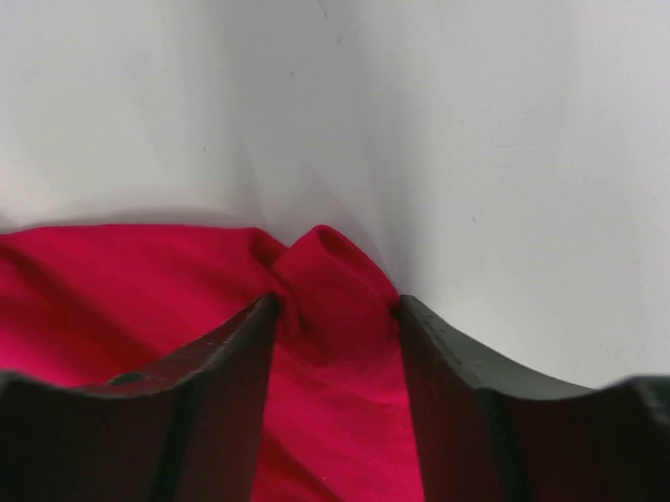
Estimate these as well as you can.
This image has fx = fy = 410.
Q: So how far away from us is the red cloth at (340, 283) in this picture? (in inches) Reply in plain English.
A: The range from the camera to the red cloth at (340, 283) is 5.4 in.
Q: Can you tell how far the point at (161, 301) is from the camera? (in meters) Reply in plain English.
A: The point at (161, 301) has a depth from the camera of 0.147 m.
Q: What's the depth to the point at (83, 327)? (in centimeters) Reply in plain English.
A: From where the picture was taken, the point at (83, 327) is about 15.1 cm away.
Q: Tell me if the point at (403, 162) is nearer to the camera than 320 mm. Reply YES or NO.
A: YES
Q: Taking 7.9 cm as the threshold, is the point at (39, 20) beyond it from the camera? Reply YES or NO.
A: YES
